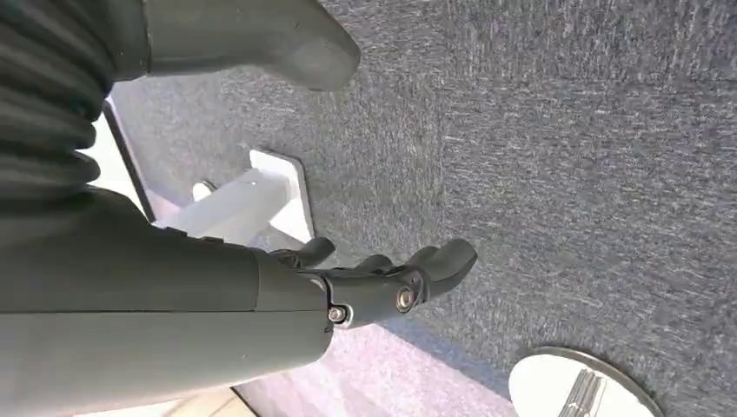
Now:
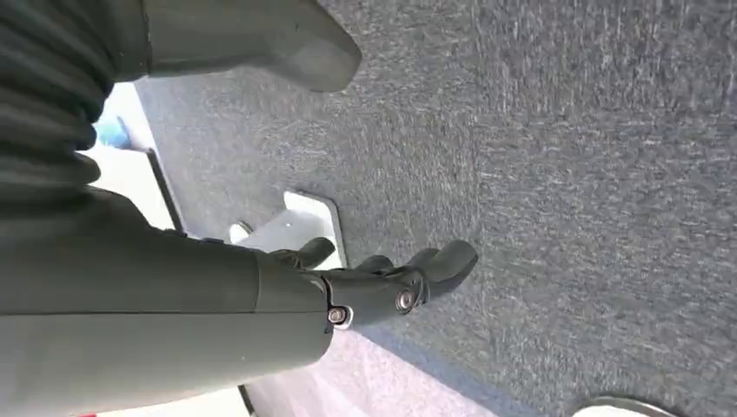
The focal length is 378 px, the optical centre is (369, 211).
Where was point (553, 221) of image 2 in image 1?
[509, 185]
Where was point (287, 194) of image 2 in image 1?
[253, 152]
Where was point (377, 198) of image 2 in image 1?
[344, 158]
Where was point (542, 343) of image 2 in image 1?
[493, 300]
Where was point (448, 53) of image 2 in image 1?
[419, 12]
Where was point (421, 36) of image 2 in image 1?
out of view
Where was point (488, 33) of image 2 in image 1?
out of view
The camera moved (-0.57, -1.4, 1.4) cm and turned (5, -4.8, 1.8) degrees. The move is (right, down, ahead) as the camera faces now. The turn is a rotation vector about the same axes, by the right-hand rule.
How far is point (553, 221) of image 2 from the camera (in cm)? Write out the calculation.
Same point in image 1: (509, 185)
Lens distortion: small
Corrected for the turn = (509, 185) rotated by (-5, 4.8, -1.8) degrees = (545, 213)
Parallax in x = 545 - 553 = -8 px, too small to triangulate
Depth ~ 61.8 cm
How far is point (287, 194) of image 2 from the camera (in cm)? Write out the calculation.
Same point in image 1: (253, 152)
Lens distortion: small
Corrected for the turn = (253, 152) rotated by (-5, 4.8, -1.8) degrees = (287, 189)
Parallax in y = 189 - 194 = -5 px, too small to triangulate
Depth ~ 120.8 cm
